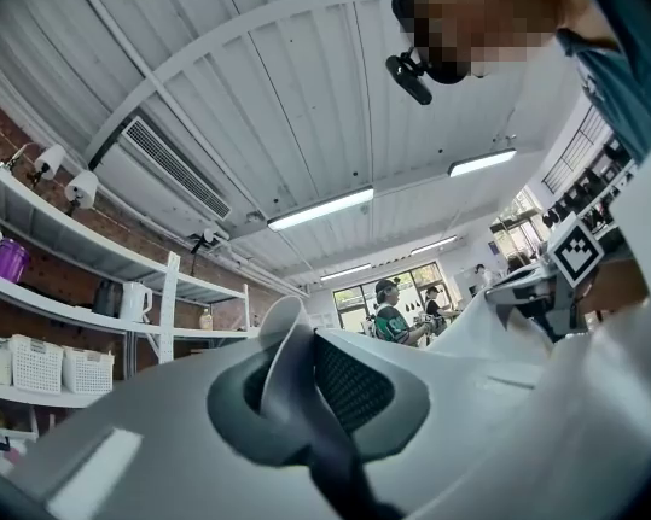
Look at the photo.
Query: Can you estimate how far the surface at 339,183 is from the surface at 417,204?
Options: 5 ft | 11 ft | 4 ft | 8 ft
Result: 5 ft
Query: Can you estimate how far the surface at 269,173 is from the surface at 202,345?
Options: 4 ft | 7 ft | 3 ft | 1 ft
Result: 7 ft
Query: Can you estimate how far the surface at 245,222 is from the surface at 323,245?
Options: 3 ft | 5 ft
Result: 5 ft
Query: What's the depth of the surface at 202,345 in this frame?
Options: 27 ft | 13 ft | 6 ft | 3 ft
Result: 6 ft
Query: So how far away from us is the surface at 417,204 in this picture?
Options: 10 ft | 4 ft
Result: 10 ft
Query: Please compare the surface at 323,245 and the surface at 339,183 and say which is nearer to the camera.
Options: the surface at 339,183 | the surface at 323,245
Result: the surface at 339,183
